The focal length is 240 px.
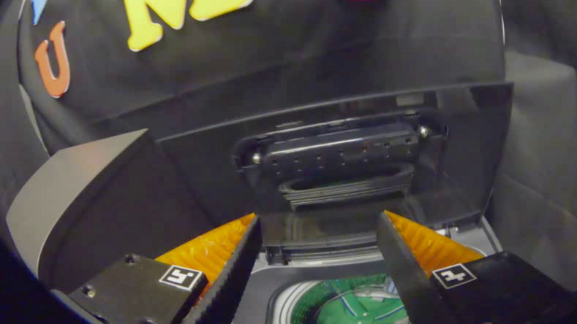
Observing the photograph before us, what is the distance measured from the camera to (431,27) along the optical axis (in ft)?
1.22

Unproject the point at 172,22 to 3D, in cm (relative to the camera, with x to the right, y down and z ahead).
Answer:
(-27.8, -33.3, 38.3)

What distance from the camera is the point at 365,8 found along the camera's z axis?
0.38 m

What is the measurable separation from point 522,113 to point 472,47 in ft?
0.74

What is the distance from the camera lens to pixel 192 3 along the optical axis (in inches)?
13.92

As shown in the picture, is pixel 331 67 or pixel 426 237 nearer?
pixel 426 237

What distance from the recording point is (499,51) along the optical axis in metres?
0.33

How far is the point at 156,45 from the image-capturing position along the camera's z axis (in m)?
0.42

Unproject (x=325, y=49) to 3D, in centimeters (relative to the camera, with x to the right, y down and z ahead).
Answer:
(7.5, -28.0, 45.6)

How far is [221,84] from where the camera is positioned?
1.682 ft

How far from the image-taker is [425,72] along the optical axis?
0.45 m

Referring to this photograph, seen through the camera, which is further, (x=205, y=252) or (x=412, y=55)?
(x=412, y=55)

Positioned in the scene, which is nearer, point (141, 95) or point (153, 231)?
point (153, 231)

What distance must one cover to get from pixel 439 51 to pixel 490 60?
0.15 meters

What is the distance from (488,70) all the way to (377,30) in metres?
0.31

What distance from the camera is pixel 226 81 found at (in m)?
0.51

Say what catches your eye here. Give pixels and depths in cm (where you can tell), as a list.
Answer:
- booth wall (433, 28): 36.9 cm
- round drum (294, 316)
- washing machine lid (331, 152)

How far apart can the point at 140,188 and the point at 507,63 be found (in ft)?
2.50
